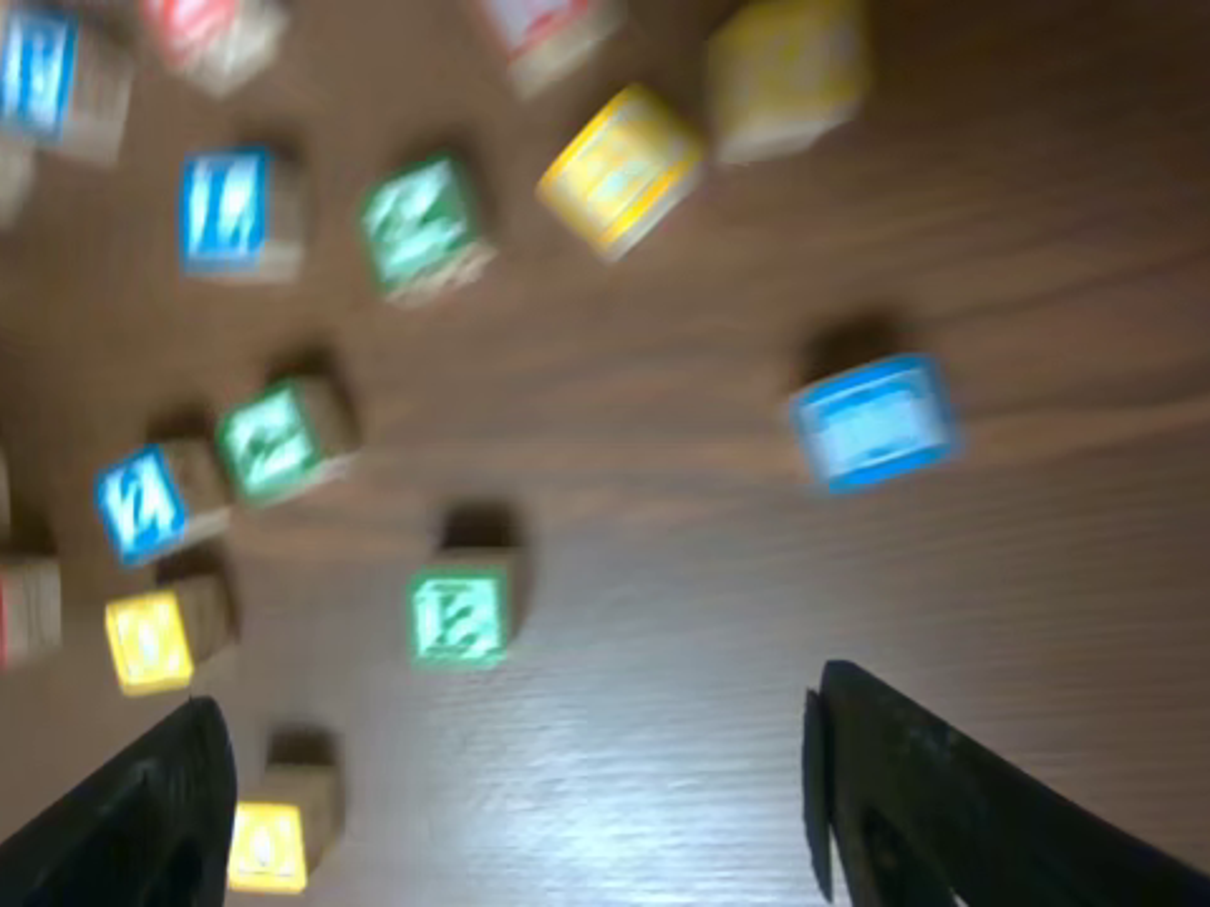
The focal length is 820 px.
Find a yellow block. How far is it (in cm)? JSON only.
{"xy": [139, 618], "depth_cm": 28.6}
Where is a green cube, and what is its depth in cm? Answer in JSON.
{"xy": [419, 215], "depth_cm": 25.2}
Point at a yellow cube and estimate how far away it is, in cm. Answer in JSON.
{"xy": [790, 74], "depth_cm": 22.5}
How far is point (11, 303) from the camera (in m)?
0.324
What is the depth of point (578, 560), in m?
0.280
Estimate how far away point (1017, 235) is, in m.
0.242
